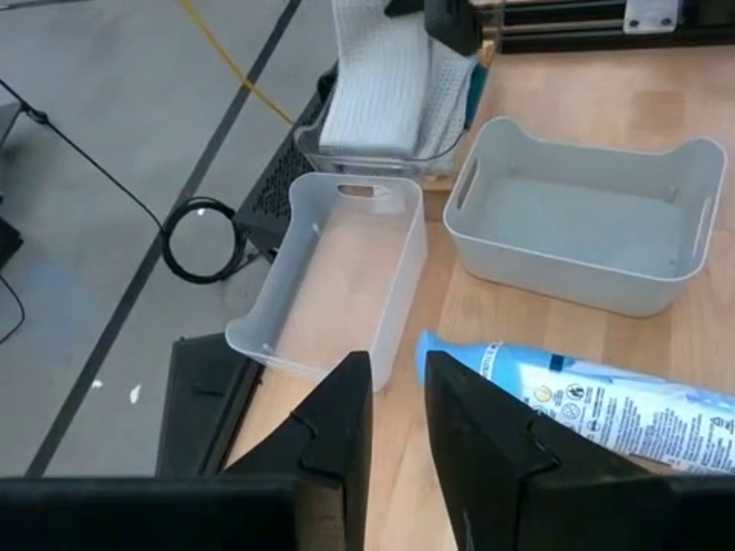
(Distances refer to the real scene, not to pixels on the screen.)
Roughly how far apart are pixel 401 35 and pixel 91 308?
5.514ft

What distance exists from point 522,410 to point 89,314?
1.986 metres

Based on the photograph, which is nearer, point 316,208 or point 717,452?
point 717,452

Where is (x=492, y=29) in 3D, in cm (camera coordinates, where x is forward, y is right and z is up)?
(62.9, 15.6, 30.9)

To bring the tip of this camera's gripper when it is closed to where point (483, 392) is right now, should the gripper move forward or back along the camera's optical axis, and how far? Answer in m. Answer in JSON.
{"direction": "back", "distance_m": 0.027}

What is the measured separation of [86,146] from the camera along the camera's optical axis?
2314 mm

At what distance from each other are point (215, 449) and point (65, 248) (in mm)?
1920

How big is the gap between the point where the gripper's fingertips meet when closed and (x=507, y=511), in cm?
4.8

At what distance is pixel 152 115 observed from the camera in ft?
7.486

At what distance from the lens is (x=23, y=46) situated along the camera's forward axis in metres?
3.047

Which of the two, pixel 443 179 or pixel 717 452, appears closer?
pixel 717 452

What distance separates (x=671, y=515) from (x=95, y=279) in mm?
2100

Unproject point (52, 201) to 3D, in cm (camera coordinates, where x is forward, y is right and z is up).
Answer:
(217.9, -142.8, 33.7)

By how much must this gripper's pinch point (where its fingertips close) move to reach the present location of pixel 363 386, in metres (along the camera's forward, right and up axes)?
(-0.023, -0.006, 0.001)

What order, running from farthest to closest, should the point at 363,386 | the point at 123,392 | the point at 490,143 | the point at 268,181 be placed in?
the point at 123,392 → the point at 268,181 → the point at 490,143 → the point at 363,386

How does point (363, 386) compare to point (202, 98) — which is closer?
point (363, 386)

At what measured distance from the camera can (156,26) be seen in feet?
8.779

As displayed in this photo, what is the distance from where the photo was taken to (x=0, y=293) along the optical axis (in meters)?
1.965

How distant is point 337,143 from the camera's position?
513 mm

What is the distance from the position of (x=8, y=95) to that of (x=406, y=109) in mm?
3142

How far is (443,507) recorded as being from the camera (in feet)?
1.292

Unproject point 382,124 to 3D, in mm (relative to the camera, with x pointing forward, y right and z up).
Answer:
(494, 14, 149)

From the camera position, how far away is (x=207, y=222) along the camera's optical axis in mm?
1764

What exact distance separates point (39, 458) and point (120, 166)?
124.8 centimetres

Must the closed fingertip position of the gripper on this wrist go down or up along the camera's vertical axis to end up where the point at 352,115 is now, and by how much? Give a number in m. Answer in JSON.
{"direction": "up", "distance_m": 0.183}

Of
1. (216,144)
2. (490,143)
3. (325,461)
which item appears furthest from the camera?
(216,144)

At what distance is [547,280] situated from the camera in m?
0.432
